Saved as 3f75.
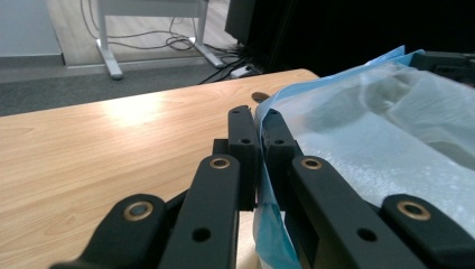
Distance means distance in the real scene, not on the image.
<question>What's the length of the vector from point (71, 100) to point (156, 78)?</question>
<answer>1.7 ft</answer>
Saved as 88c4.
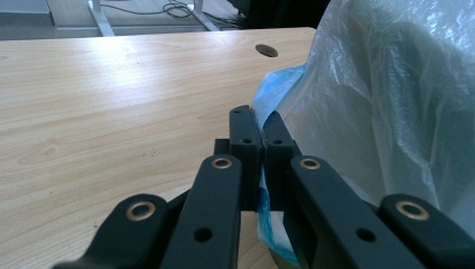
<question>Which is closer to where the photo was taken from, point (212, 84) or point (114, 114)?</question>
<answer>point (114, 114)</answer>
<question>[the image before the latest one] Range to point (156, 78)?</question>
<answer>5.2 ft</answer>
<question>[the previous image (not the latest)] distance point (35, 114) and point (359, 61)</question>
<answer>4.5 ft</answer>
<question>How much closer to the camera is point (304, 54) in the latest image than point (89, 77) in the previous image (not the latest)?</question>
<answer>3.0 ft</answer>
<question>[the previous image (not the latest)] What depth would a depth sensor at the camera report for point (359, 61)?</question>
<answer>4.2 ft</answer>
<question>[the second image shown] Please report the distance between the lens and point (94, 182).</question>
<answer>0.7 ft</answer>
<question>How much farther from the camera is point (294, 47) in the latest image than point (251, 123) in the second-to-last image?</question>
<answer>1.4 ft</answer>
